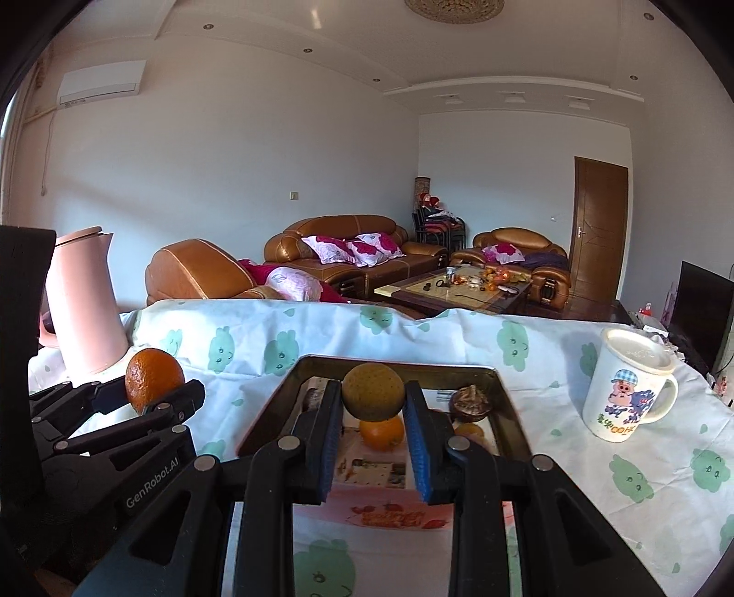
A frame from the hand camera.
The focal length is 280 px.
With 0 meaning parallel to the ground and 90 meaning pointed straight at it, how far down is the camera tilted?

roughly 20 deg

